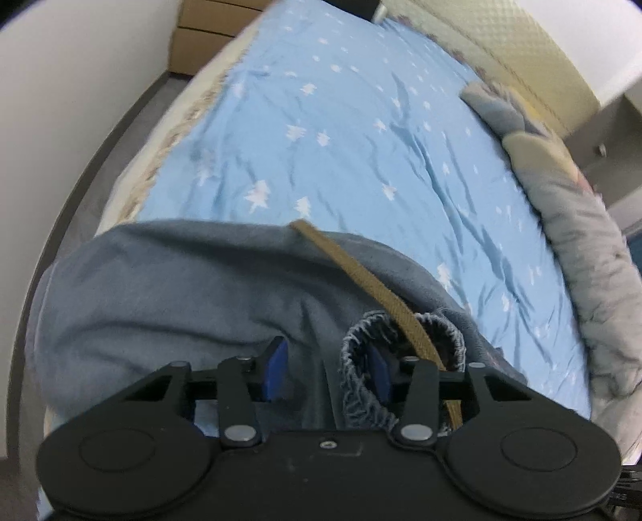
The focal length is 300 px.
At what distance from the camera does the surface at column 432, row 400 appear? I need it in inches. Answer in a sentence.

The distance from the camera to the surface at column 432, row 400 is 2.8 inches.

What depth would a depth sensor at the camera report for the surface at column 558, row 213? I need it in inches. Answer in a sentence.

The camera sees the surface at column 558, row 213 at a depth of 22.9 inches.

Is the surface at column 121, row 383 out past 10 inches from the camera?

No

Now find how far the surface at column 108, row 146 is from the surface at column 474, row 301. I need it in inches. Answer in a sentence.

The surface at column 474, row 301 and the surface at column 108, row 146 are 45.4 inches apart.

which one closer to camera, the surface at column 548, row 295 or the surface at column 108, row 146? Answer in a sentence.

From the camera's viewpoint, the closer of the surface at column 548, row 295 and the surface at column 108, row 146 is the surface at column 548, row 295.

How much distance lies between the surface at column 432, row 400 and the surface at column 558, row 213, point to point? I need it in inches. Answer in a sentence.

The direct distance between the surface at column 432, row 400 and the surface at column 558, row 213 works out to 30.7 inches.

What depth does the camera see the surface at column 474, row 301 at? I need it in inches. Answer in a sentence.

The camera is separated from the surface at column 474, row 301 by 16.0 inches.

What distance is the surface at column 314, row 174 from the camera at? I need it in inches. Answer in a sentence.

The range from the camera to the surface at column 314, row 174 is 14.3 inches.

